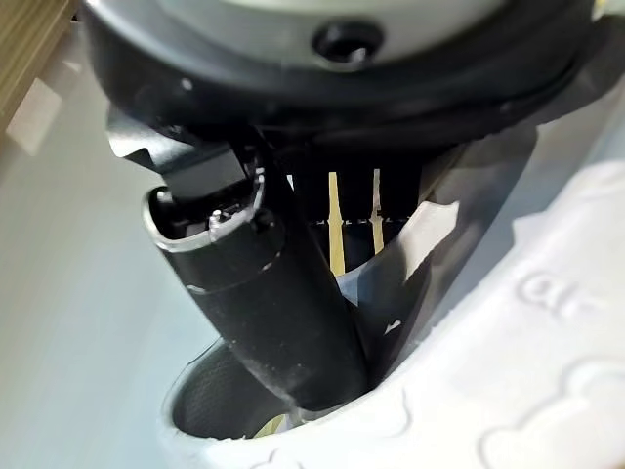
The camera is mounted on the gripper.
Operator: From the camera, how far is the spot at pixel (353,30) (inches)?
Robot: 1.7 inches
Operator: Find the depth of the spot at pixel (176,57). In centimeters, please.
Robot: 4.2 centimeters
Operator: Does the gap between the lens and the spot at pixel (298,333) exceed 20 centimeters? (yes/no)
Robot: No
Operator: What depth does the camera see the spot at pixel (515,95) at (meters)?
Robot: 0.049 meters
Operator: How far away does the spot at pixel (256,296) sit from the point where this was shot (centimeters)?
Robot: 6.1 centimeters
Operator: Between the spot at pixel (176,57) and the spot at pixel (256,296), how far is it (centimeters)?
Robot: 4.3 centimeters
